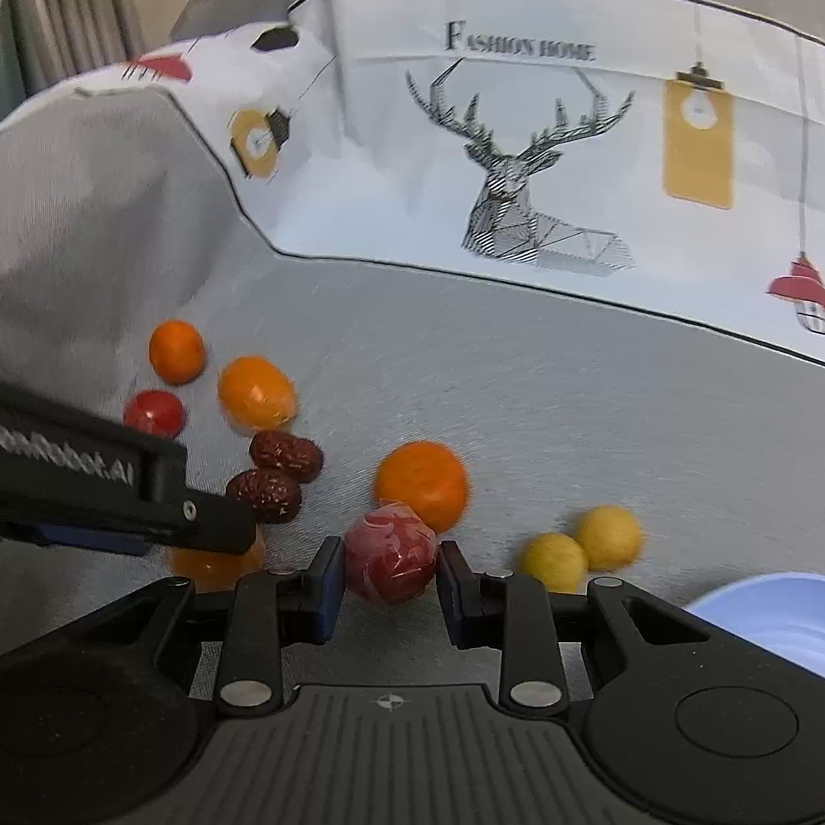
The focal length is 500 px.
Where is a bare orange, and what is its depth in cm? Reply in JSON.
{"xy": [421, 486], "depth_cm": 18.4}
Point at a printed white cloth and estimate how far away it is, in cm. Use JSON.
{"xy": [594, 160], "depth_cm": 32.5}
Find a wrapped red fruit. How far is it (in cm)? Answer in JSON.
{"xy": [390, 555], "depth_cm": 13.0}
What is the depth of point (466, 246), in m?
0.340
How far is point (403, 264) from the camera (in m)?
0.336
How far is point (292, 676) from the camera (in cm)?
16.5
